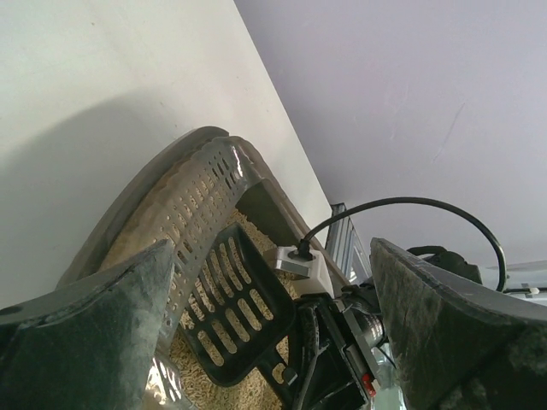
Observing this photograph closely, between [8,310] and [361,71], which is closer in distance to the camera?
[8,310]

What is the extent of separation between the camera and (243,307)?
0.299 meters

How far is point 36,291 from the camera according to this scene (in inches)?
8.06

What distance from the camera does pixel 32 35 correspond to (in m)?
0.241

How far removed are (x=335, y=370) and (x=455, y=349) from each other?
24.9cm

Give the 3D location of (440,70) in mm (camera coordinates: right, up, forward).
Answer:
(307, 252, 615)

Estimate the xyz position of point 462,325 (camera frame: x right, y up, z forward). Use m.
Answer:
(0.042, -0.027, 0.075)

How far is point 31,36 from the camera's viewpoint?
240 mm

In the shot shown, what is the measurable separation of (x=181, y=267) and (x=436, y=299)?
0.171 meters

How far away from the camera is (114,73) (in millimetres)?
299

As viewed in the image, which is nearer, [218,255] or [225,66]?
[218,255]

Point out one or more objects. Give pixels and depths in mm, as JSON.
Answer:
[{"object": "litter box", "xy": [163, 166], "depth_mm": 240}, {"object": "scoop", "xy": [240, 317], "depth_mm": 294}]

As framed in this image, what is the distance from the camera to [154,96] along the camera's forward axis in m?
0.338

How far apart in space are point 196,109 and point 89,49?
0.133 m

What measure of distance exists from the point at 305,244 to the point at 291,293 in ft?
0.165

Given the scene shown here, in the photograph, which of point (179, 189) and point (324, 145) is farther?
point (324, 145)

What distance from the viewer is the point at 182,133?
364 mm

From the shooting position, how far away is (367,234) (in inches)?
34.88
